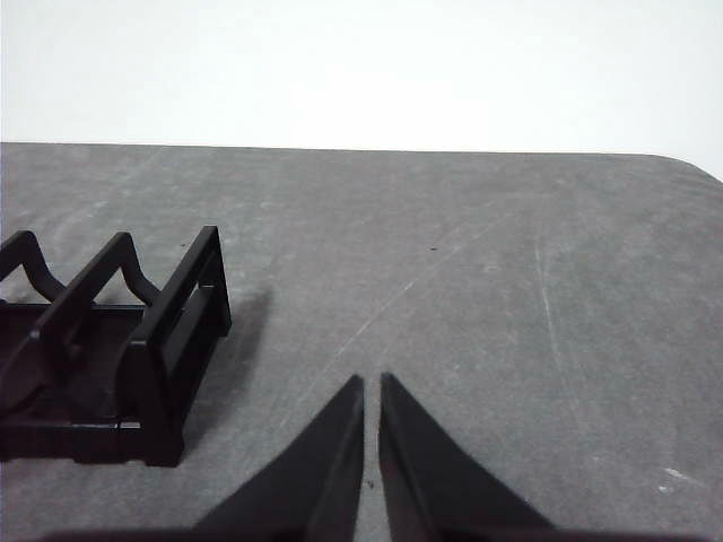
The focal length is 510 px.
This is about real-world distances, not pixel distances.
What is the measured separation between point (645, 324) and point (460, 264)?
0.147m

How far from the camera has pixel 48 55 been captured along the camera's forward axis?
25.68 inches

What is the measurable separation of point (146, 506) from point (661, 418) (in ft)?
0.910

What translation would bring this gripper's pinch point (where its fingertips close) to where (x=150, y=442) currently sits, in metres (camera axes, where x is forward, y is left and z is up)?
(0.126, 0.108, -0.055)

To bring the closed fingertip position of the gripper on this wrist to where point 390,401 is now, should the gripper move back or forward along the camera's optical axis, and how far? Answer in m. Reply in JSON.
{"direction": "back", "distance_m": 0.020}

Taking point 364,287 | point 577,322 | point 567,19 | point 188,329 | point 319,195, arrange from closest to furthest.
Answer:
point 188,329, point 577,322, point 364,287, point 319,195, point 567,19

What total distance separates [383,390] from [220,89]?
656mm

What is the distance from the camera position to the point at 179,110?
690mm

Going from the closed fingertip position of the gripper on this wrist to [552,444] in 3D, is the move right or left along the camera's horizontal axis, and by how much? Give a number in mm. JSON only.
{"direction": "right", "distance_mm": 97}

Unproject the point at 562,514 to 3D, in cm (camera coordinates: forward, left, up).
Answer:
(23.9, -8.9, -11.4)

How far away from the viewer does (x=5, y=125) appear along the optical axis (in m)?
0.695

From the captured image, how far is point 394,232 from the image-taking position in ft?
1.618

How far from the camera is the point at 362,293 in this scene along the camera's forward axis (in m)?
0.397

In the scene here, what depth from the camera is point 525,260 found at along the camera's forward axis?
45.1 centimetres

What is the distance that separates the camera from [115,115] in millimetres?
692

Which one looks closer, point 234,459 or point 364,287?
point 234,459

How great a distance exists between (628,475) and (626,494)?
0.012m

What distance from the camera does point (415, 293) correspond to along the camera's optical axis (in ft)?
1.311

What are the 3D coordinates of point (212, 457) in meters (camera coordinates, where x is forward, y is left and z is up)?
(0.262, 0.081, -0.097)

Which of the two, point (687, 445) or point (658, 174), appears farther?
point (658, 174)

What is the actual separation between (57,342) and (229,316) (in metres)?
0.126

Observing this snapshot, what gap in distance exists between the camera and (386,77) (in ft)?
2.208

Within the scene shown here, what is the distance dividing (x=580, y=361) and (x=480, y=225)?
20.8 centimetres

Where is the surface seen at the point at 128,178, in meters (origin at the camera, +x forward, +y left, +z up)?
(0.593, 0.281, 0.105)

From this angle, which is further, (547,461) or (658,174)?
(658,174)

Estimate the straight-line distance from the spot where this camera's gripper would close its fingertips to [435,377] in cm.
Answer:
20.2

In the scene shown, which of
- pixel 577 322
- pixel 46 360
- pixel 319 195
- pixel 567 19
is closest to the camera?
pixel 46 360
